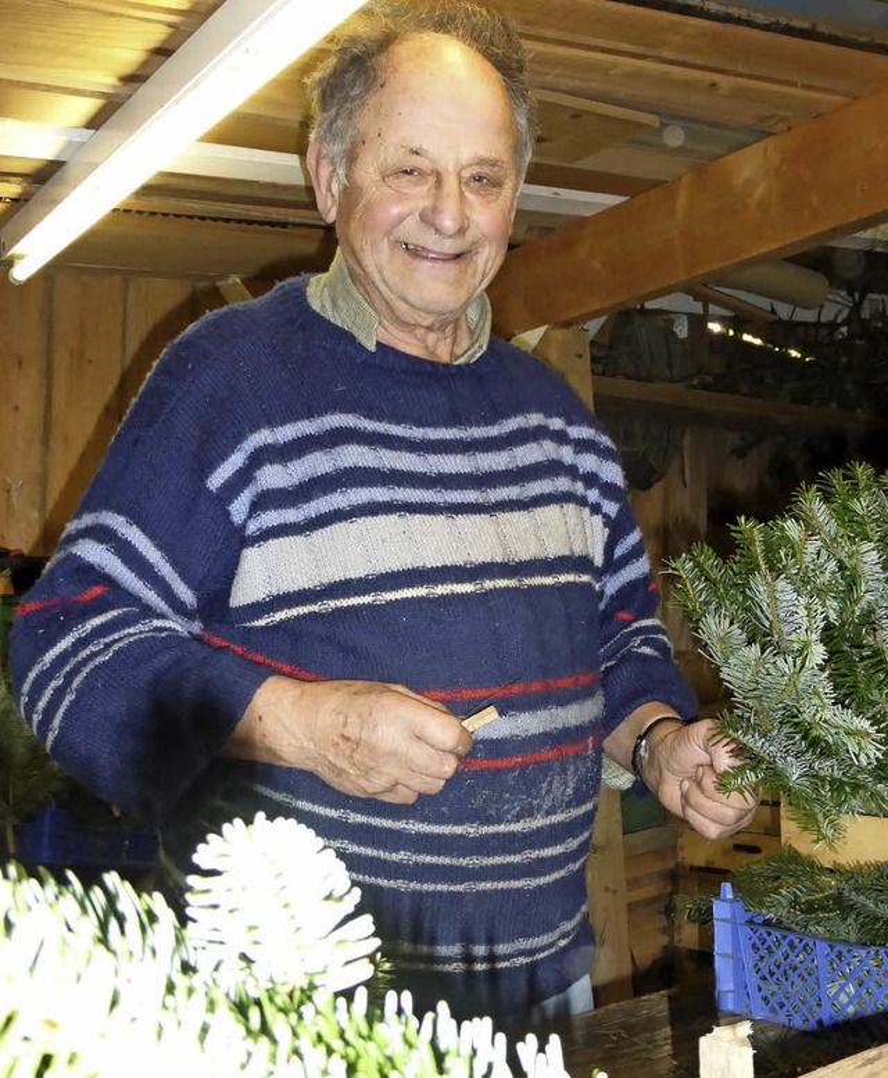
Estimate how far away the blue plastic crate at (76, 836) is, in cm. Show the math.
Edges: (13, 832), (156, 843)
Real size ~ 28.1 cm
Size in pixels = sqrt((156 - 13)**2 + (843 - 832)**2) = 143 px
Focal length ~ 1320 px
Distance from the camera = focal length * real size / size in pixels = 1320 * 28.1 / 143 = 259.4 cm
